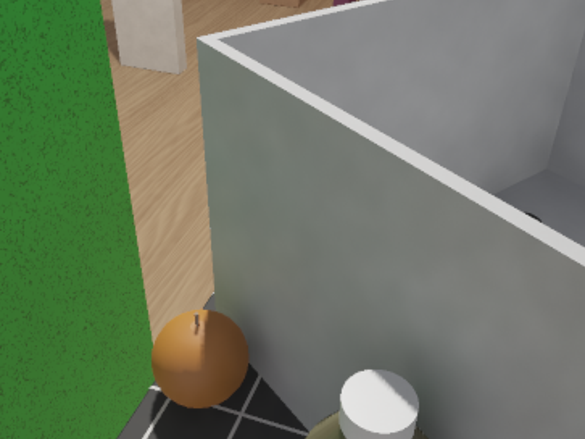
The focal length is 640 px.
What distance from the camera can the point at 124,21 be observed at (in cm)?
258.5

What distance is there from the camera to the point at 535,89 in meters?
0.570

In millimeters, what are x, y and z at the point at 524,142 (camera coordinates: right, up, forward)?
(222, 73, 605)

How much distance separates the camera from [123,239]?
1.039 metres

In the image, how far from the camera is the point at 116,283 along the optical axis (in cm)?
104.9

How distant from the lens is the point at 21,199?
0.783 metres

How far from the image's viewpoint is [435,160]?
0.528m

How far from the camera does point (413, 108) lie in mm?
477

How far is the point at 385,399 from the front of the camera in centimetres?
24.8

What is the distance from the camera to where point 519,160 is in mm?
616

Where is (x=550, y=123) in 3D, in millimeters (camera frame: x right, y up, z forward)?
(252, 94, 617)
